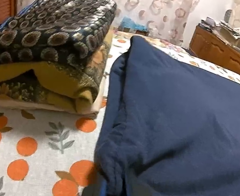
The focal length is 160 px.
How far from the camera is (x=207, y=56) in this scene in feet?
6.180

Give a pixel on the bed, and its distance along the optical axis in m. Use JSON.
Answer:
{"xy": [43, 145], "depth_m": 0.131}

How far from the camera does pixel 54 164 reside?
0.392 ft

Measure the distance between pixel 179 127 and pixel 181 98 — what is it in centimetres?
5.7

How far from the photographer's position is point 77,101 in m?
0.148

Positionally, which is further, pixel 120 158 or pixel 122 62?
pixel 122 62

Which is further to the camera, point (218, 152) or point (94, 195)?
point (218, 152)

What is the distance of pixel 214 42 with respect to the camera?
1.724 m

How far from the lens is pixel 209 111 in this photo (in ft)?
0.656

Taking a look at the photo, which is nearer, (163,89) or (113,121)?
(113,121)

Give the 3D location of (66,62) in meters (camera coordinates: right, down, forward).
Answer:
(-0.043, -0.030, 0.127)

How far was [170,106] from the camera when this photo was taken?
0.184 m

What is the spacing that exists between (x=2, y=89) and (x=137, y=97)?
14.6 cm

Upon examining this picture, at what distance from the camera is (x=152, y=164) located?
0.128 meters

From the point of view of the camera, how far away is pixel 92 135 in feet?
0.497

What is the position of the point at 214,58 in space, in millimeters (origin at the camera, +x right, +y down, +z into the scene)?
(1145, -534, 1738)

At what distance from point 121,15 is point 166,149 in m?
2.099

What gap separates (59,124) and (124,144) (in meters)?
0.069
